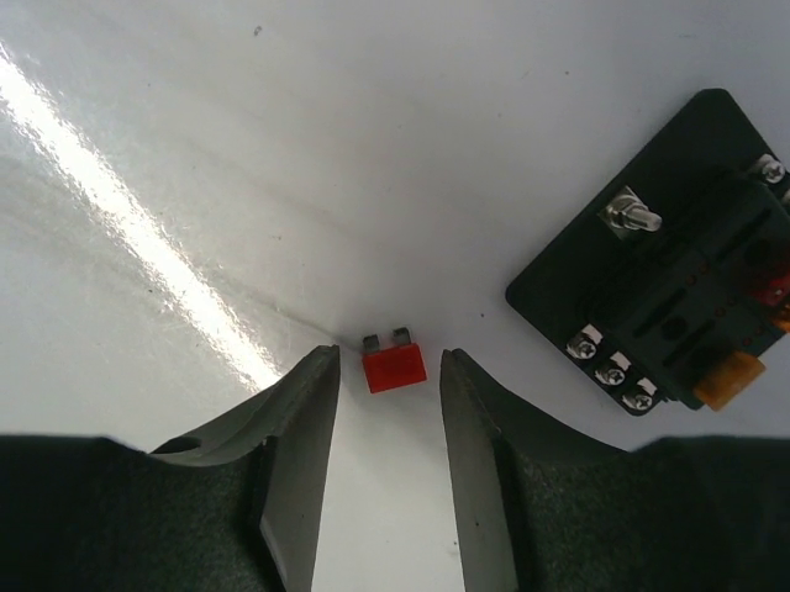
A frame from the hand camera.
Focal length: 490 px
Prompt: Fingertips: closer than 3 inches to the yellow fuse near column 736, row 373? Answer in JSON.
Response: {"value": false}

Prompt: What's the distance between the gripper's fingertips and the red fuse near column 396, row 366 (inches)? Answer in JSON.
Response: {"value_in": 0.3}

